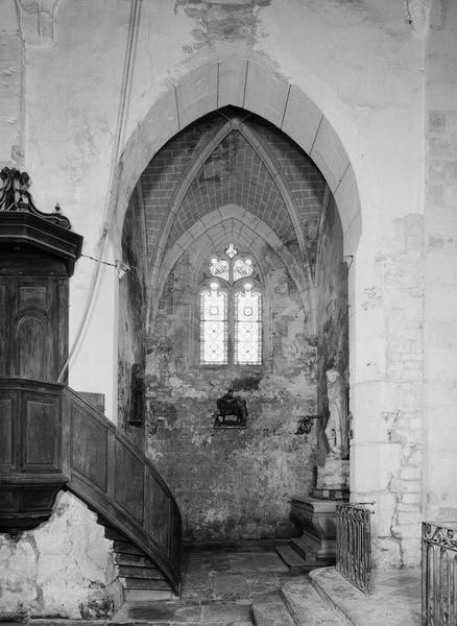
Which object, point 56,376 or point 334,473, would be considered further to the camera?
point 334,473

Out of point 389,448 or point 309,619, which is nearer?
point 309,619

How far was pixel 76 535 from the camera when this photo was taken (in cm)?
726

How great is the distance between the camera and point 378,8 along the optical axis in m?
8.11

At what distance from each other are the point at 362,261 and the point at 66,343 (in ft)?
10.7

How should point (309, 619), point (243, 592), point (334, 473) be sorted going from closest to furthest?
point (309, 619)
point (243, 592)
point (334, 473)

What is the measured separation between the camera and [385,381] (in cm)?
769

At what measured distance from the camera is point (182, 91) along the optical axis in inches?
324

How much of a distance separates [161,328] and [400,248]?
22.3ft

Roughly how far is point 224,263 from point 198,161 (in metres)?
2.51

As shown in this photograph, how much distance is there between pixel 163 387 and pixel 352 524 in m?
7.02

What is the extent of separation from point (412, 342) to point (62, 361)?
3.64 m

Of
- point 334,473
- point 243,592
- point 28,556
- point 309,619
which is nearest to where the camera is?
point 309,619

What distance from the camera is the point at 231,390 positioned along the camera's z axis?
13.6 meters

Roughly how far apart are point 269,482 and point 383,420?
6.13 meters

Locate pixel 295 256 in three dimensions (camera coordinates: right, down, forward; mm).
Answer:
(1273, -1076, 13812)

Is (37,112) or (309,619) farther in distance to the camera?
(37,112)

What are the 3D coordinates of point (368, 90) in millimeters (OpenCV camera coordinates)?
(1551, -2462, 8070)

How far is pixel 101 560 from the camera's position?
726 cm

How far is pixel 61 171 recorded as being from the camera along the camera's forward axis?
7738 mm

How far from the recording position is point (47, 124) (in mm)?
7777

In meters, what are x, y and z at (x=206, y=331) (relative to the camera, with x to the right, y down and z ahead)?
(-0.44, 0.35, 14.18)

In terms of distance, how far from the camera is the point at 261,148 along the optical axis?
484 inches
